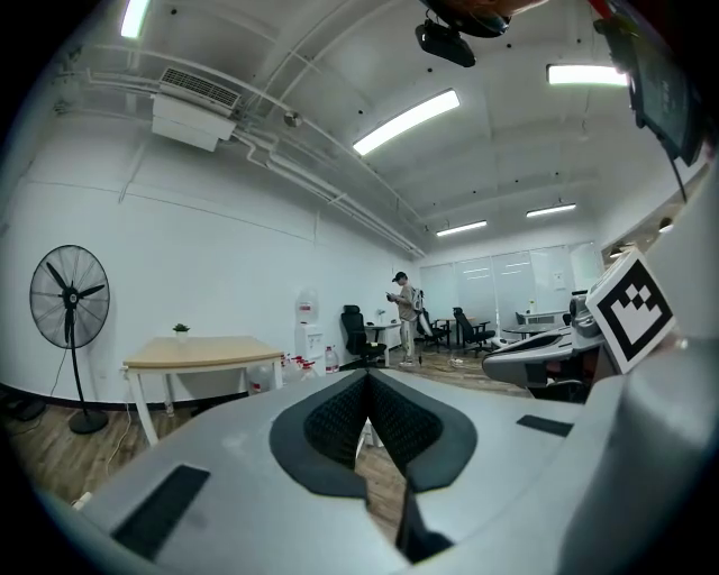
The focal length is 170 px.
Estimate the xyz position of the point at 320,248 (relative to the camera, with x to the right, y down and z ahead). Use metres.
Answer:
(-0.670, -0.606, 2.603)

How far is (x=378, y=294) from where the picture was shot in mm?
3696

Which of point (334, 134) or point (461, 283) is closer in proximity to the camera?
point (334, 134)

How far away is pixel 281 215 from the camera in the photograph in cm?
210.6

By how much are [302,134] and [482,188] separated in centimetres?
385.1

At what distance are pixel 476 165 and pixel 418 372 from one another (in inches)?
155.43

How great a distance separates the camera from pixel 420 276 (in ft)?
17.187

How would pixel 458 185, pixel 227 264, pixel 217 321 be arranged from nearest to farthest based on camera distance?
pixel 217 321, pixel 227 264, pixel 458 185

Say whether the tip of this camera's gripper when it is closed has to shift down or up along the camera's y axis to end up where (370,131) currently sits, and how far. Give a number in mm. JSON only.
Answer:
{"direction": "up", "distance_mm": 1599}

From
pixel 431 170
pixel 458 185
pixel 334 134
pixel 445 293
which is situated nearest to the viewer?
pixel 334 134

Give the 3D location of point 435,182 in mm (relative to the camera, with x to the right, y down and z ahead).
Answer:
(1559, -2268, 3177)

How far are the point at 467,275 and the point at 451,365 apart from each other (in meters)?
2.864

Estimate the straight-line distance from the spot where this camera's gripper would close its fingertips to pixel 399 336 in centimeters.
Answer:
441.1

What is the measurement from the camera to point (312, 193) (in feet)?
8.442

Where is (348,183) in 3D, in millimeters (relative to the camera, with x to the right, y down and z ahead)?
(-278, -2013, 2996)

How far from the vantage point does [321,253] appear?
2615 millimetres

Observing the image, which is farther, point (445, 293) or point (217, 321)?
point (445, 293)

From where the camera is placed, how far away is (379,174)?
303.3 cm

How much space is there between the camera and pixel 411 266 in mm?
5405

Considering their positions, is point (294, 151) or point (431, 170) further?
point (431, 170)

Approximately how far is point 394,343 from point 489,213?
4383mm

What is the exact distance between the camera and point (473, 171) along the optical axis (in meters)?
2.696

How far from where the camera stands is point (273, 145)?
4.724 feet

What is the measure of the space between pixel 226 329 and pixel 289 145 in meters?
2.557

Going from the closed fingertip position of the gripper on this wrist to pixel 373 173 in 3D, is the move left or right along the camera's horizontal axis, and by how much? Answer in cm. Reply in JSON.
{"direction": "right", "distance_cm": 13.5}

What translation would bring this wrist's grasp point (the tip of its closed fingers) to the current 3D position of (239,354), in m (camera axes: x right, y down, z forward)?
(-0.785, 0.372, 0.783)

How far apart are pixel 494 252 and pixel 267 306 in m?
5.262
